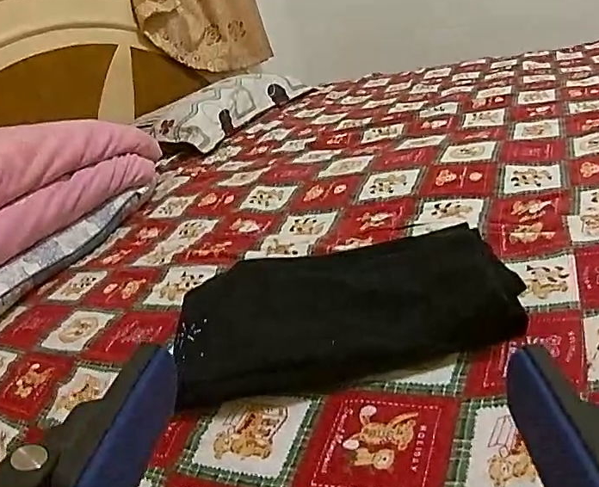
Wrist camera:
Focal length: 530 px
Input: Need depth of the spot at (175, 164) from the camera. (Unit: millimetres)
Output: Roughly 1190 mm.
Input: How far does the camera sit from the spot at (58, 206)? (Unit: millimetres)
Output: Close to 803 mm.
Input: How much farther than the spot at (244, 360) is the spot at (553, 218) from the camera? (Unit: millimetres)
Output: Something like 111 mm.
Input: Report the depth value at the spot at (99, 266). (Unit: millimetres)
Output: 755 mm.
Input: Determine whether the spot at (271, 140) is positioned farther from the camera than the spot at (473, 35).
Output: Nope
